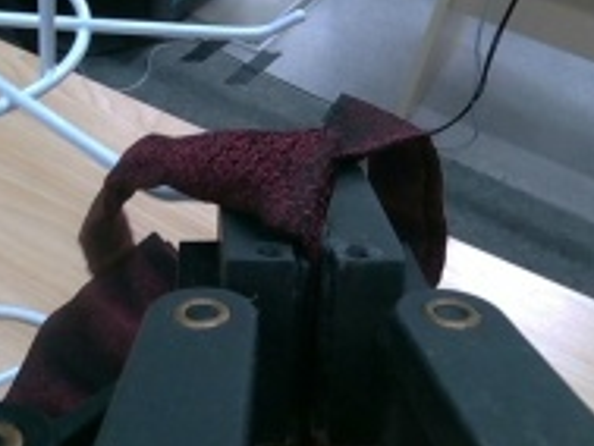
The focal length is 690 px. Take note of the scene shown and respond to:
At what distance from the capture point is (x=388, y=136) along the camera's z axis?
4.29 inches

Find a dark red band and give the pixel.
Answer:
(259,180)

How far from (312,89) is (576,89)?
781 millimetres

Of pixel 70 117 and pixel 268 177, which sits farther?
pixel 70 117

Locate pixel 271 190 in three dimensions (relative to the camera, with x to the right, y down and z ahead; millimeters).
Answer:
(-3, -4, 90)

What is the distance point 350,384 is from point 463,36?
1685 millimetres

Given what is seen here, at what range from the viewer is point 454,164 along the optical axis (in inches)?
63.28

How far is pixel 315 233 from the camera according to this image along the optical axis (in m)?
0.085

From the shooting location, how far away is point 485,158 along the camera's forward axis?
64.91 inches

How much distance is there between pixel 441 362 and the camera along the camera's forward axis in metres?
0.067

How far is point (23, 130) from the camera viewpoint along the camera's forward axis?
44.1 centimetres

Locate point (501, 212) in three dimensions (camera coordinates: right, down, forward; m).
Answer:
(0.436, -0.027, 1.525)

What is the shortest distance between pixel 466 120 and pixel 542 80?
1.200 ft

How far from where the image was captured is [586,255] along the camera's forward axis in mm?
1472

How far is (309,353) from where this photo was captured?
87 mm

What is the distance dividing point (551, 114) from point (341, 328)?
190.5 centimetres

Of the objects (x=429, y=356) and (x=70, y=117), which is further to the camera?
(x=70, y=117)

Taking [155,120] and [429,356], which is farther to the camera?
[155,120]
